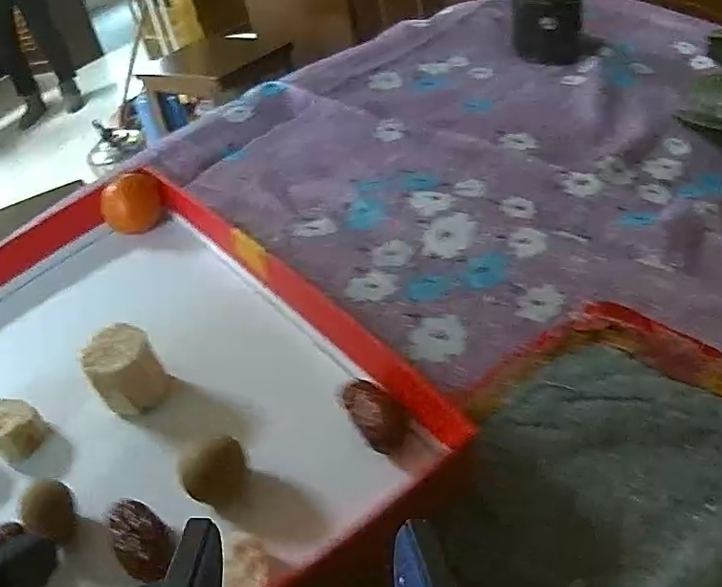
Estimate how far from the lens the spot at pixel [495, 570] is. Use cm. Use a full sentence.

In this image, the depth of the spot at pixel [495, 570] is roughly 15.9 cm.

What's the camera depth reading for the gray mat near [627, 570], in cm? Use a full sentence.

From the lens, the gray mat near [627, 570] is about 15.2 cm away.

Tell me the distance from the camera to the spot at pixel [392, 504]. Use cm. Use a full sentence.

The range from the camera to the spot at pixel [392, 504] is 14.6 cm.

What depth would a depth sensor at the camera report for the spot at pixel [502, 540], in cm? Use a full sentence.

In camera coordinates, the spot at pixel [502, 540] has a depth of 16.6 cm.

